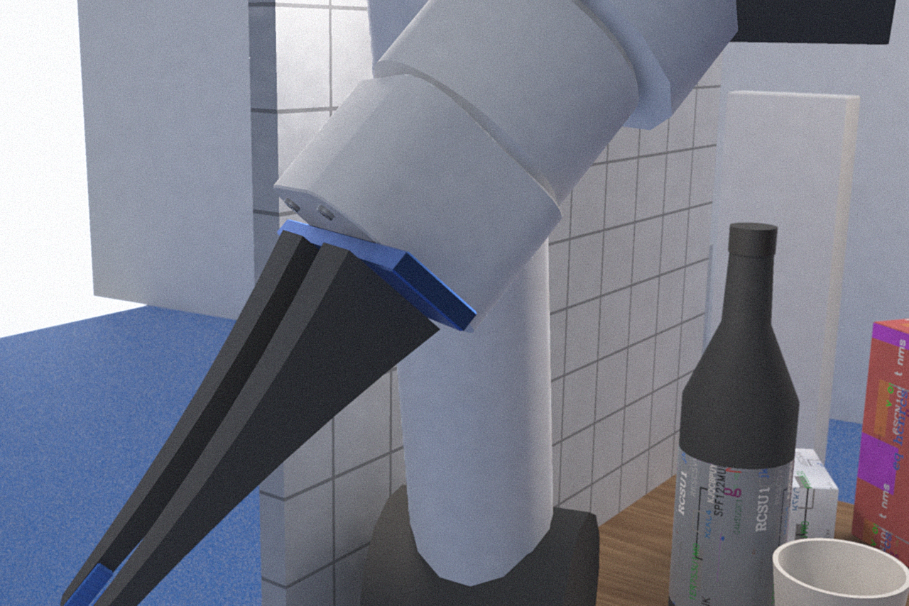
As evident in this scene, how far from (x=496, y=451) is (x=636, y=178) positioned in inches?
16.74

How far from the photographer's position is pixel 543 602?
0.62 m

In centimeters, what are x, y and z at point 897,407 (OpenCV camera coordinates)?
(36.2, 8.5, 92.7)

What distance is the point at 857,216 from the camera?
12.781 ft

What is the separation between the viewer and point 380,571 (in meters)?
0.65

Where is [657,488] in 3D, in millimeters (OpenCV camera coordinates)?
(194, 177, 1084)

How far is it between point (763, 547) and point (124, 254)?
5.20m

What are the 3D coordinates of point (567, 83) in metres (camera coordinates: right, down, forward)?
(0.029, -0.057, 0.294)

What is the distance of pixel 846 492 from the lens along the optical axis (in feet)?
11.16

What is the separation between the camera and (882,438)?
946 millimetres

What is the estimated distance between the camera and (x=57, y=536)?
301.3cm

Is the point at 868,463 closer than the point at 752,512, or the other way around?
the point at 752,512

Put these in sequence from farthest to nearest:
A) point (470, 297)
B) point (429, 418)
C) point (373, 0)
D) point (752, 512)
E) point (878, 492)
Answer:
1. point (878, 492)
2. point (752, 512)
3. point (429, 418)
4. point (373, 0)
5. point (470, 297)

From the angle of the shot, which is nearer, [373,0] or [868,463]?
[373,0]

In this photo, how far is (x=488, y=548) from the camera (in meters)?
0.62

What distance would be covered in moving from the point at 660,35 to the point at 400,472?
490 mm

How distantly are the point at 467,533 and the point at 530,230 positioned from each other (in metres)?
0.35

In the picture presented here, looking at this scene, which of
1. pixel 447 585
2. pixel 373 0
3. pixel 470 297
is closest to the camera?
pixel 470 297

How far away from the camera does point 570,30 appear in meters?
0.29

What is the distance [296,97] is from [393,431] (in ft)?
0.75

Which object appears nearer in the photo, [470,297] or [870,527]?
[470,297]

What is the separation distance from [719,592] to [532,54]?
1.791ft

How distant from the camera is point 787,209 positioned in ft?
8.42
